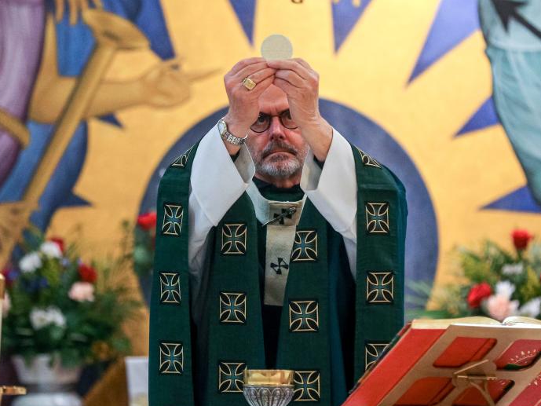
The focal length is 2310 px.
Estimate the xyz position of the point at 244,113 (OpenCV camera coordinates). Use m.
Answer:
(-0.09, -0.31, 7.92)

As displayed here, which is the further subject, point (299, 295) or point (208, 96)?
point (208, 96)

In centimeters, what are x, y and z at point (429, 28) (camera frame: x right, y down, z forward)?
(128, -140, 1862)

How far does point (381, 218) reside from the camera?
8007 millimetres

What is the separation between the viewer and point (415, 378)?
542 cm

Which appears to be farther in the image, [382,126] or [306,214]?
[382,126]

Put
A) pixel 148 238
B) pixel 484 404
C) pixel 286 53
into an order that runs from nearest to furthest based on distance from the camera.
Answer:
1. pixel 484 404
2. pixel 286 53
3. pixel 148 238

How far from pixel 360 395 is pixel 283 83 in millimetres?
2479

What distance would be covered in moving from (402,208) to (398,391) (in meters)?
2.92

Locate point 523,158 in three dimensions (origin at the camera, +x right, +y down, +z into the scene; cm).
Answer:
(200, -35, 1827)

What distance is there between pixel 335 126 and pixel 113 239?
2017mm

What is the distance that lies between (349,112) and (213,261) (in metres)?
10.1

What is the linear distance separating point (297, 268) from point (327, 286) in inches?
5.1

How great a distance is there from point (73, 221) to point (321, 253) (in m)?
9.76

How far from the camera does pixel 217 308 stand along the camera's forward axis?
812 cm

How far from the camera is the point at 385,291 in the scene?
7.97 metres

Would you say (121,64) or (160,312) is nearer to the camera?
(160,312)

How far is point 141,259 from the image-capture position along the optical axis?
55.7 feet

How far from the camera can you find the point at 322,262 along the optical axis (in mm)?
8316

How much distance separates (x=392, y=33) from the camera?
1862 centimetres

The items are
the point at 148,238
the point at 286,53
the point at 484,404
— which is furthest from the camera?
the point at 148,238

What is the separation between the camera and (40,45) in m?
18.3

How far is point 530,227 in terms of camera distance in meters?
18.1
